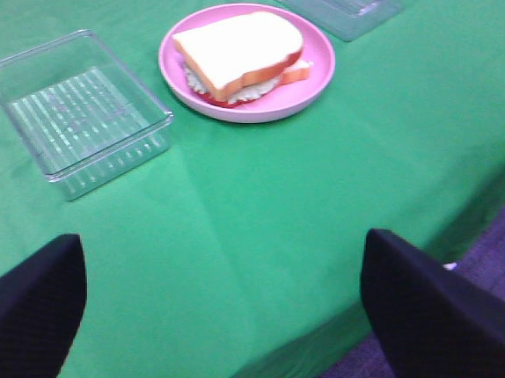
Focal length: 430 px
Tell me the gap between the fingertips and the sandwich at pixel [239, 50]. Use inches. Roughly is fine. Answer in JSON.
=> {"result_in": 16}
